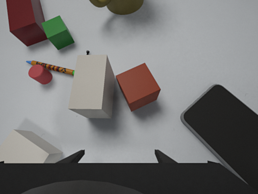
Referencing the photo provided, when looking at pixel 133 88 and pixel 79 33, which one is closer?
pixel 133 88

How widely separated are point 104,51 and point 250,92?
21.1cm

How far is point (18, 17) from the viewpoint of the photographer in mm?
202

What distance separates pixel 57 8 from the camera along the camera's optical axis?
25.0 cm

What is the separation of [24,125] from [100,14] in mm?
214

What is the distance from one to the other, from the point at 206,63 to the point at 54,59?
0.231m

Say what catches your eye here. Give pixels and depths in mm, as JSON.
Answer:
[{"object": "cylinder", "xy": [40, 74], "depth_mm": 179}, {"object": "block", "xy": [92, 87], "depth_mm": 135}, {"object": "pen", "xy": [53, 67], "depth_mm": 197}, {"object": "cube", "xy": [138, 86], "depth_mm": 146}, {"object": "phone", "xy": [226, 131], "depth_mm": 152}]

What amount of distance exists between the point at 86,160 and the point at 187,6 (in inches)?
11.18

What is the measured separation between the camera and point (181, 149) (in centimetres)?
15.7

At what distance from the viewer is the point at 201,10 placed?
0.223 m

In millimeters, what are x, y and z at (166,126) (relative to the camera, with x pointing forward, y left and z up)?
(166, -47, -36)

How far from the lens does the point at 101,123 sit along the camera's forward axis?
0.173 m

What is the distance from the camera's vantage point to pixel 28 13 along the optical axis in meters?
0.204

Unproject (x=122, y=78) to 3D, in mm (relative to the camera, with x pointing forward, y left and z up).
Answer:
(150, 7, 21)

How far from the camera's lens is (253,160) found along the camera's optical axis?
5.54 inches

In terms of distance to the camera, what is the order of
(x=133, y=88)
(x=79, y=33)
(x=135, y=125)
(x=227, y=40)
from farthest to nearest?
(x=79, y=33), (x=227, y=40), (x=135, y=125), (x=133, y=88)

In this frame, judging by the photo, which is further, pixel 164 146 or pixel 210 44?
pixel 210 44

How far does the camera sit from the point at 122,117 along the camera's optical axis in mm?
174
